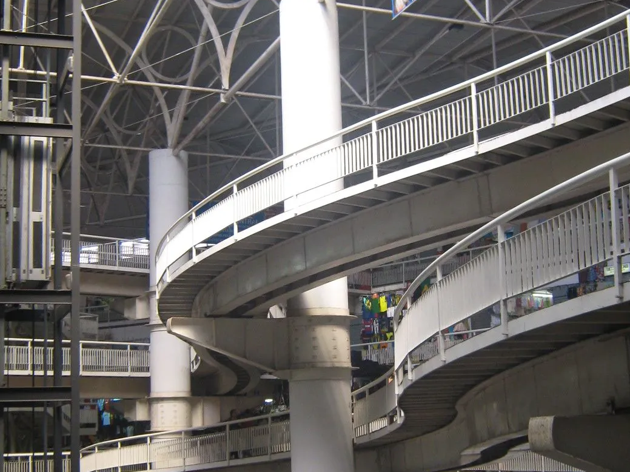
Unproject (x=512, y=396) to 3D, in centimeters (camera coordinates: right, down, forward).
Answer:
(347, 283, 1686)

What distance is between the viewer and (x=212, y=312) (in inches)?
1125

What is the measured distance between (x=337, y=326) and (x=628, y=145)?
1342cm

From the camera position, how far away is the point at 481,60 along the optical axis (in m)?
46.2

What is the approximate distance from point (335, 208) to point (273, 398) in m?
34.3

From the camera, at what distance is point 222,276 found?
1077 inches

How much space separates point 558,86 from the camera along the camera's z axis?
16.5 metres

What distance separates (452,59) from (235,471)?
22.2 metres

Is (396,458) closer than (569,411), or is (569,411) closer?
(569,411)

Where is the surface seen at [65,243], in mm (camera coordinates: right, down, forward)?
(-12516, 366, 48036)

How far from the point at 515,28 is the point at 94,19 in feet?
55.3

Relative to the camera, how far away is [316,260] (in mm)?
23032

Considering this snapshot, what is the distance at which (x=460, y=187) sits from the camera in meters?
19.5

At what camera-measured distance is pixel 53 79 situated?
2501 centimetres

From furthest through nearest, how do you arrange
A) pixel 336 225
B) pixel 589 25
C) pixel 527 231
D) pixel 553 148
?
pixel 589 25 → pixel 336 225 → pixel 553 148 → pixel 527 231

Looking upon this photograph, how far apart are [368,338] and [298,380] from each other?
18916mm

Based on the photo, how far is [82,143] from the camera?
46156 mm

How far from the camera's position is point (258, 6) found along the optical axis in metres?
39.8

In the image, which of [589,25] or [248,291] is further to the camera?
[589,25]

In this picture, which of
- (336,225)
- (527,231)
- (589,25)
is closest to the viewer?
(527,231)

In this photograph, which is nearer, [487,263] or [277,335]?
[487,263]

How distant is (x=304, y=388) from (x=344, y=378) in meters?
1.26

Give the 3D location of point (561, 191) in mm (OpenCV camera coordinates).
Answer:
(3067, -551, 11913)
